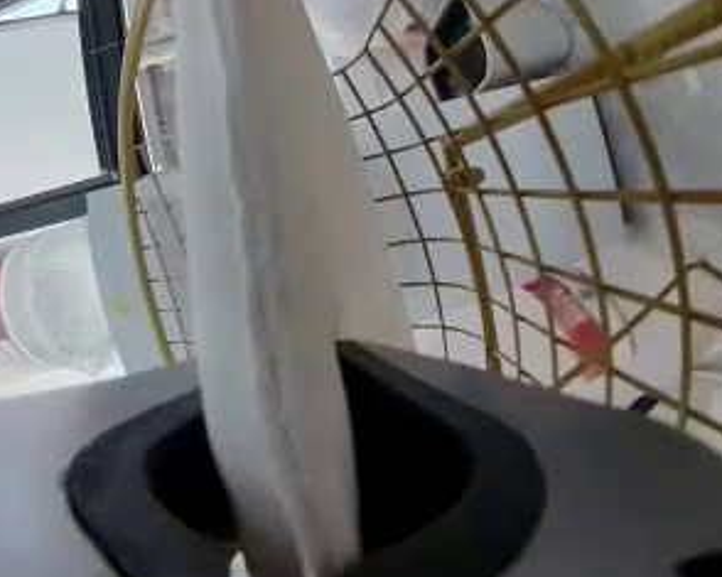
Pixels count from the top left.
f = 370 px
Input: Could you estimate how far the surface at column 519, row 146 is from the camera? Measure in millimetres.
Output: 517 mm.
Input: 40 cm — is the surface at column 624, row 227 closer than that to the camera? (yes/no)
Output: No.
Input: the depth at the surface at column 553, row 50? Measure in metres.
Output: 0.488 m.
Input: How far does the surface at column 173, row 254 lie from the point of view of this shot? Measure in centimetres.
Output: 38.6 cm.
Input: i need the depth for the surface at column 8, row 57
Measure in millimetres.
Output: 830 mm.
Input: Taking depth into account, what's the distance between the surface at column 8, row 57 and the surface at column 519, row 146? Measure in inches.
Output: 67.3 in.
